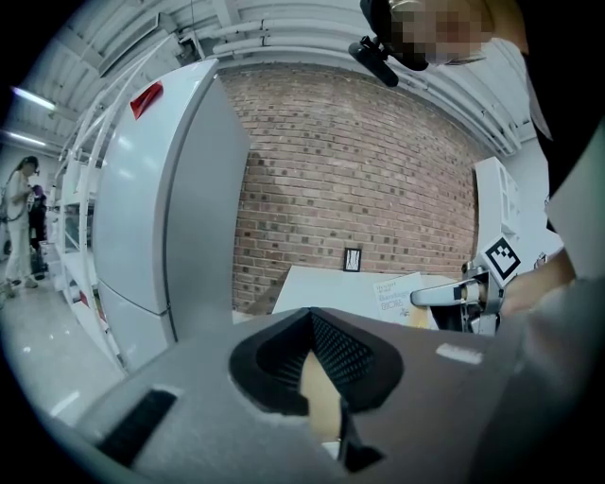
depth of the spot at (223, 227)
Along the camera's viewing axis, the spot at (223, 227) is 65.0 cm out.
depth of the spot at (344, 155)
Along the camera's viewing axis, the spot at (344, 155) is 86.1 cm out.
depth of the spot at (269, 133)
Along the camera's viewing axis, the spot at (269, 133) is 83.4 cm out.
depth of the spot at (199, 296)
Along the camera's viewing axis, the spot at (199, 296) is 48.7 cm out.
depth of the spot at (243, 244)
Along the camera's viewing axis, the spot at (243, 244) is 86.7 cm out.
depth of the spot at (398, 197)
Along the camera's viewing axis, the spot at (398, 197) is 88.8 cm out.
